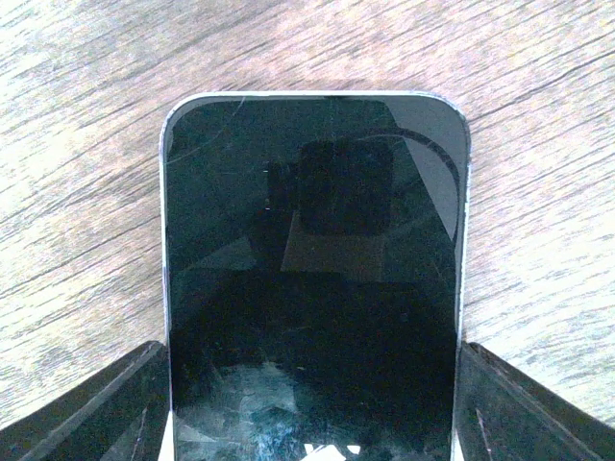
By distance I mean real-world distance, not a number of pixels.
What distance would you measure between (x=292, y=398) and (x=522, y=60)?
9.7 cm

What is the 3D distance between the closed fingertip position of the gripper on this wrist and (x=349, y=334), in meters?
0.015

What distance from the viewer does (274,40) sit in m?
0.089

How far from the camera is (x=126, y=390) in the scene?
7.3 cm

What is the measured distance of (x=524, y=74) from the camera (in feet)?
0.284

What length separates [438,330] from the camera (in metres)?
0.088

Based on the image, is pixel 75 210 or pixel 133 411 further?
pixel 75 210

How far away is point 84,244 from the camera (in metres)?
0.098

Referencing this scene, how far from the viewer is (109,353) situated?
4.01 inches

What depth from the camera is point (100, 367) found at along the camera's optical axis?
0.103 meters

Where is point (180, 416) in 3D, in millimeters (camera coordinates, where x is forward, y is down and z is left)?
(93, 46, 31)

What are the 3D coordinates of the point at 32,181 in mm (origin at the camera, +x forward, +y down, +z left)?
(96, -13, 71)

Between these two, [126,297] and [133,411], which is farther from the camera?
[126,297]

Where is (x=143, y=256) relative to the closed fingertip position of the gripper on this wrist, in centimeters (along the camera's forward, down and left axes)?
(0.2, -2.8, 4.4)

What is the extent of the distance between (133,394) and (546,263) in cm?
10.0

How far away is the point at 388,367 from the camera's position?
0.290 feet

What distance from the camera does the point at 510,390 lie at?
6.9 cm

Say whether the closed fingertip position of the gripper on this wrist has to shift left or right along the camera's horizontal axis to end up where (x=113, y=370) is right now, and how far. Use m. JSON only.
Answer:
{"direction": "left", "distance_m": 0.040}

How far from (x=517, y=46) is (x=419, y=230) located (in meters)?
0.048

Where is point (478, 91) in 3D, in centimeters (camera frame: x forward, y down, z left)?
(8.8, -3.3, -4.1)

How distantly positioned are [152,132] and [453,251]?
0.257 ft

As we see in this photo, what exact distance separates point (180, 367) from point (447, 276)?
6.8cm

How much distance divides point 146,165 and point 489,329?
0.317 feet
